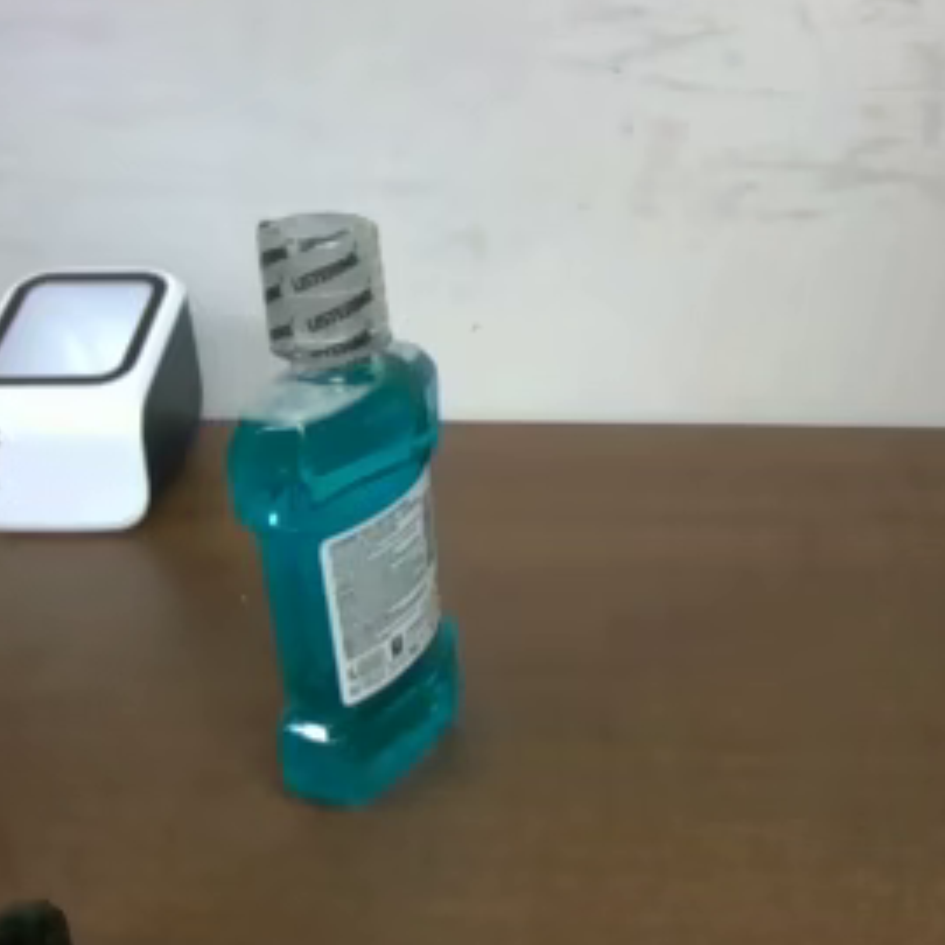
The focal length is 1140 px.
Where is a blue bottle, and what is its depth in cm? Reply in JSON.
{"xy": [334, 442], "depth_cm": 30.1}
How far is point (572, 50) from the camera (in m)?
0.539
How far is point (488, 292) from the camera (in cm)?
60.1
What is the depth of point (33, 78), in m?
0.555
